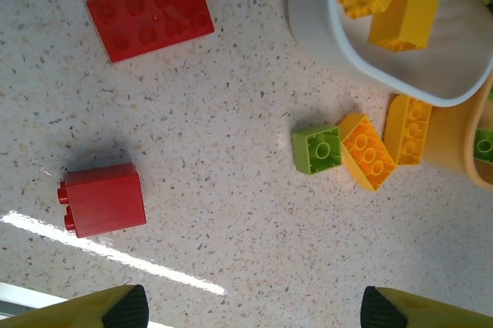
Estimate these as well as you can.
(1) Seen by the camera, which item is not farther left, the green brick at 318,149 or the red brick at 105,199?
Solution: the green brick
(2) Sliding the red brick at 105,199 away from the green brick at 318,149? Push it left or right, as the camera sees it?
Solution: left
